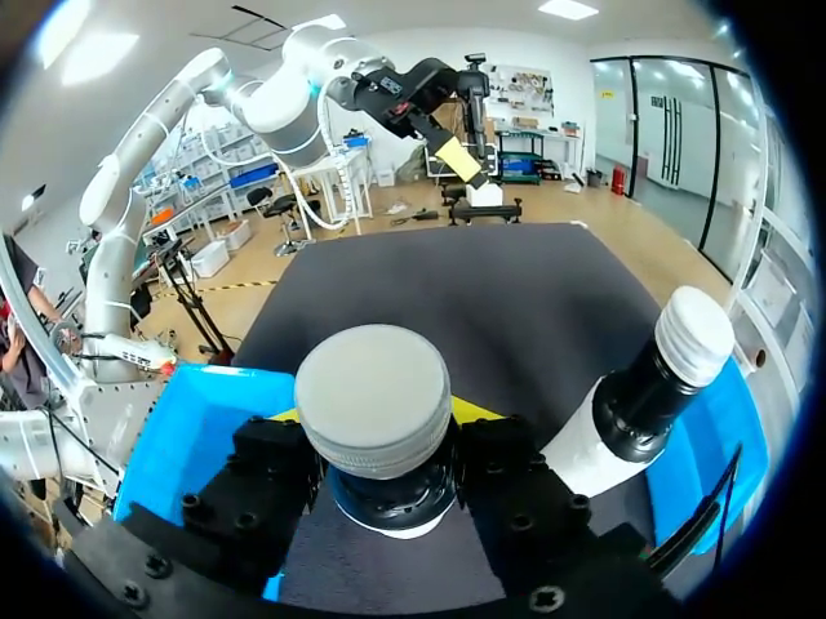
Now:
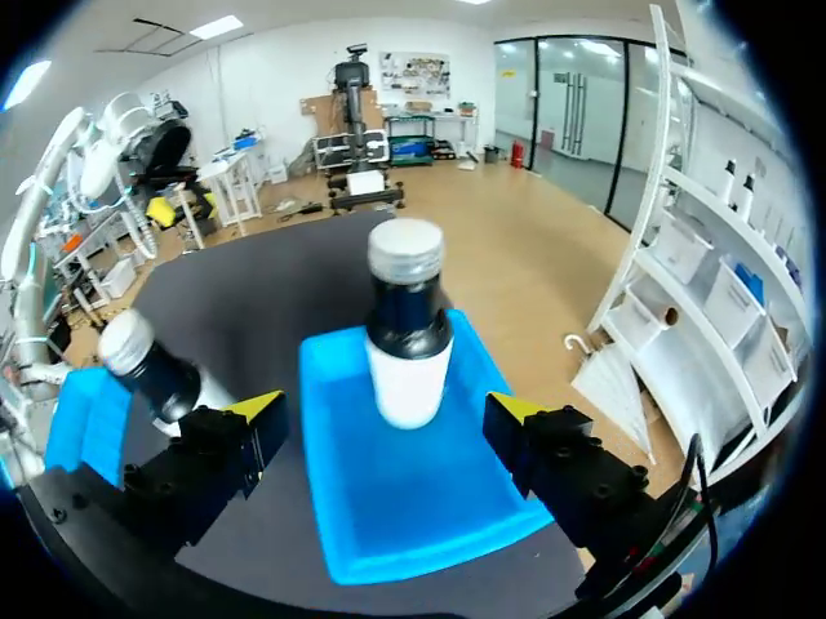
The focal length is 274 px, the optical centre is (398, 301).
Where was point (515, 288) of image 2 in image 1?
hidden
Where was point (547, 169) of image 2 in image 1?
[645, 198]
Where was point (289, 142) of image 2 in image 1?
[397, 147]
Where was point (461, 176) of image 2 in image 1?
[567, 198]
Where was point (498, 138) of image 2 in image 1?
[598, 162]
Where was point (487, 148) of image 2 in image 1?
[589, 171]
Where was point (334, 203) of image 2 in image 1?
[453, 212]
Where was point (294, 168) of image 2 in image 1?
[402, 173]
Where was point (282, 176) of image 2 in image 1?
[389, 179]
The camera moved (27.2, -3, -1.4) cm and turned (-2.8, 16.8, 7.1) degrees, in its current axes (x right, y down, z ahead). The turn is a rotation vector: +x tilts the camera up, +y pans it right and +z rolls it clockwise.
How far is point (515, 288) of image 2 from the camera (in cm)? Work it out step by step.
In image 1: hidden, so can't triangulate
Depth by eye ≈ 157.7 cm
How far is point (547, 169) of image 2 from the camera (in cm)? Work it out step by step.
In image 1: (645, 198)
Lens distortion: too large to triangulate
Depth by eye ≈ 320.0 cm
